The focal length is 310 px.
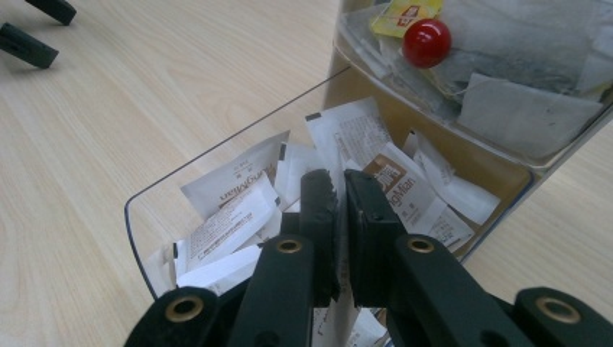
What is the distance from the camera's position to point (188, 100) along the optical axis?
291 mm

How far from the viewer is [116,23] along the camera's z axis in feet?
1.197

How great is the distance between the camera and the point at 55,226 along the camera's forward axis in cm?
19.6

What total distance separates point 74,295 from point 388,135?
0.664 ft

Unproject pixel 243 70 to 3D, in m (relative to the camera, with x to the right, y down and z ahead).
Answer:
(-0.065, -0.111, 0.332)

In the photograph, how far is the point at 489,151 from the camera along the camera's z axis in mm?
132

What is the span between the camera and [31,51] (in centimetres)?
28.1

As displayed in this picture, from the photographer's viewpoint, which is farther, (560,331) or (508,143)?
(508,143)

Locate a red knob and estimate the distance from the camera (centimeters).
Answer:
[425,41], 11.2 centimeters

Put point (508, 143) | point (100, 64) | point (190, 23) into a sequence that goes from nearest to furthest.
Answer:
point (508, 143) < point (100, 64) < point (190, 23)

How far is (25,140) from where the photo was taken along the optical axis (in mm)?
238

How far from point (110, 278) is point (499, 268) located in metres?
0.249

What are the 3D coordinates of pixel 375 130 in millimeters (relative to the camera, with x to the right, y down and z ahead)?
(43, -27, 194)

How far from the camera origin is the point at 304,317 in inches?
2.05

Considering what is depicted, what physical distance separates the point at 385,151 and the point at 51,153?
0.242 m

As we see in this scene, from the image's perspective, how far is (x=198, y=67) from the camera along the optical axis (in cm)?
32.7

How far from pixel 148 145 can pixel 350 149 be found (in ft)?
0.539

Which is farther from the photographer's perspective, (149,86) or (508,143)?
(149,86)
